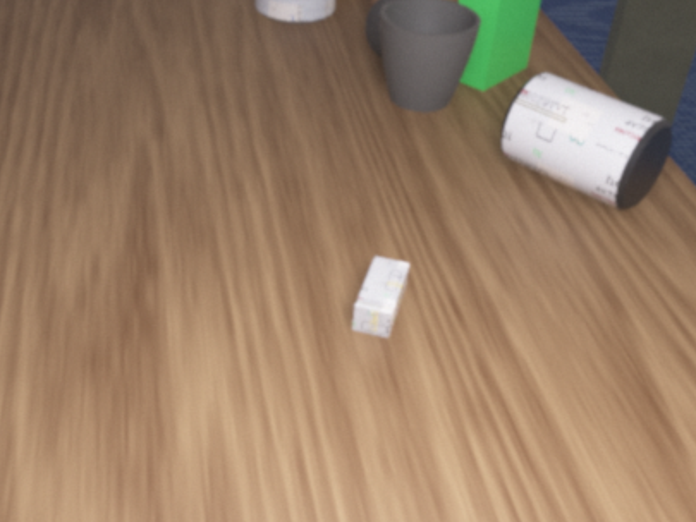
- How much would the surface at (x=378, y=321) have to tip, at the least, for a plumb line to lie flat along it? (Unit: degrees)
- 0°.
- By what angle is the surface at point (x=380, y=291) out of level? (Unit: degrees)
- 0°.
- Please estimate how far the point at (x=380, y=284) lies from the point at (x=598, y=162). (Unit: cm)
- 21.1 cm.
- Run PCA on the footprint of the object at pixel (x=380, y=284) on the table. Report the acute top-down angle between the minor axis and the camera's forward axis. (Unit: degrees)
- 76°.
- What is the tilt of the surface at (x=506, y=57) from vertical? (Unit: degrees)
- 0°.
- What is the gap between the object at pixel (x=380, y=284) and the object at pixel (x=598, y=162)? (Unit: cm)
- 17.5 cm.
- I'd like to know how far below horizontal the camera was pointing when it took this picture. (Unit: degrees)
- 36°.
